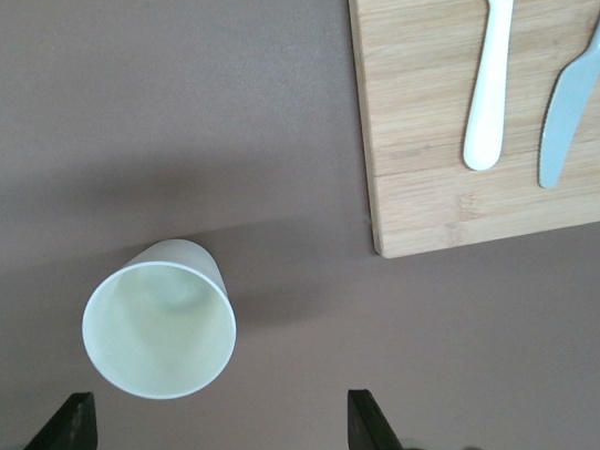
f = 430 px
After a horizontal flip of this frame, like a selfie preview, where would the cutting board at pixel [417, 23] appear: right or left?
left

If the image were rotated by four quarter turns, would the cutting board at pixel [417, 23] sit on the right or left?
right

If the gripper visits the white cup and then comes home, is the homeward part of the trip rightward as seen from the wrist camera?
yes

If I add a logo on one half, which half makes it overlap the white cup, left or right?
left

